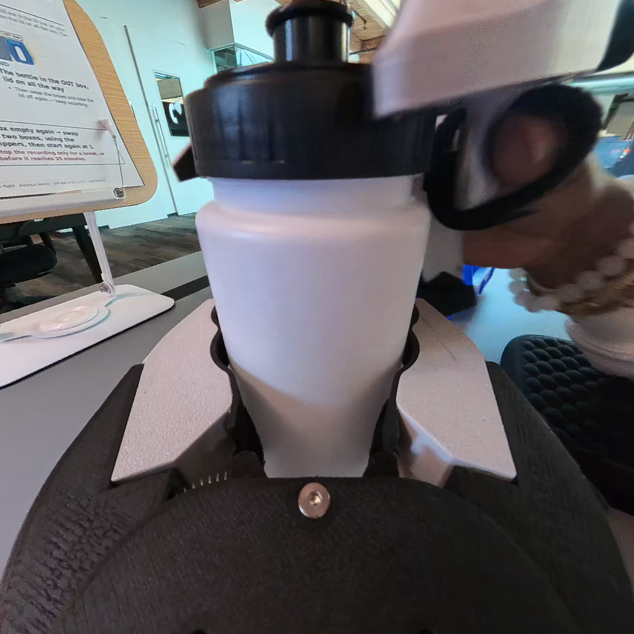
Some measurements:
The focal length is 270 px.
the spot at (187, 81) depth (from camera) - 4303 millimeters
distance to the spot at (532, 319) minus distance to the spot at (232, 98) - 317 millimeters
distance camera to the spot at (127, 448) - 62 millimeters
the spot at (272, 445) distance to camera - 98 millimeters
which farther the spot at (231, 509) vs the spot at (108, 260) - The spot at (108, 260)
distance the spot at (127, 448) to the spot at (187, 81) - 6083 millimeters
